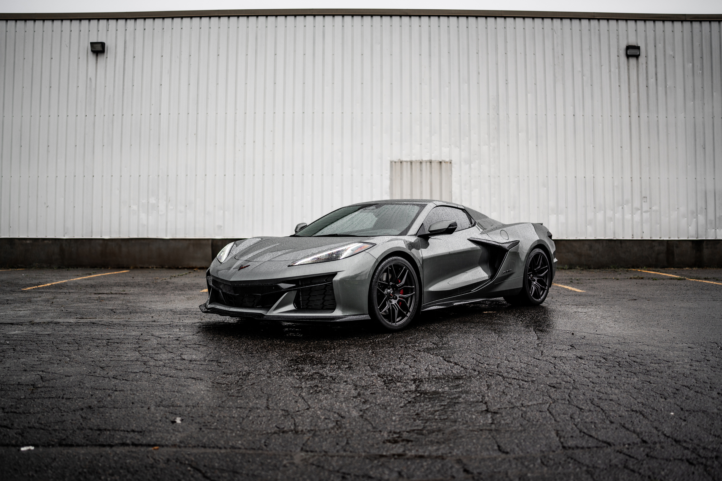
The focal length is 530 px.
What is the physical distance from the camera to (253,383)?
3.03 metres

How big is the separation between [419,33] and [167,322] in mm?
10425

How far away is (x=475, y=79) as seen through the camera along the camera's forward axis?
12.9 m

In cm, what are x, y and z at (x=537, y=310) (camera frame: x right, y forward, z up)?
(194, 578, -77)

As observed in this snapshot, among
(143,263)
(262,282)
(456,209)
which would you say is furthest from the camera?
(143,263)

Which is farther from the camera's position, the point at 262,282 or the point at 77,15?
the point at 77,15

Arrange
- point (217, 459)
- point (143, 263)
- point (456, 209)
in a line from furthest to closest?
point (143, 263) > point (456, 209) > point (217, 459)

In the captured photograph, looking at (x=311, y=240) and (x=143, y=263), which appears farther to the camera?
(x=143, y=263)

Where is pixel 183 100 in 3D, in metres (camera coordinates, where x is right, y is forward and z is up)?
(-4.37, 12.97, 3.45)

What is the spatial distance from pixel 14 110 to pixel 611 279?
560 inches

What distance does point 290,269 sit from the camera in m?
4.27

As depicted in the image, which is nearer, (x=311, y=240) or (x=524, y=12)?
(x=311, y=240)

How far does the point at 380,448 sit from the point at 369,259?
237cm

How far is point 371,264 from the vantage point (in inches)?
173

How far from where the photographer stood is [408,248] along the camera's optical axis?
188 inches

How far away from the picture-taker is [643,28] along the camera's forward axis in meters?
13.2

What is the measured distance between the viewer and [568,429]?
2.32 metres

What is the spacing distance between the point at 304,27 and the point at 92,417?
12179mm

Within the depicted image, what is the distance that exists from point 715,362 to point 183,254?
11338mm

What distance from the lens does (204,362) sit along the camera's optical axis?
11.6ft

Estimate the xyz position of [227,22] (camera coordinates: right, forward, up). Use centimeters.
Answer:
(-329, 1303, 539)

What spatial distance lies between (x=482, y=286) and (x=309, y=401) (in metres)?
3.09

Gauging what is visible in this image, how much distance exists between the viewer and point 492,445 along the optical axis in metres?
2.17
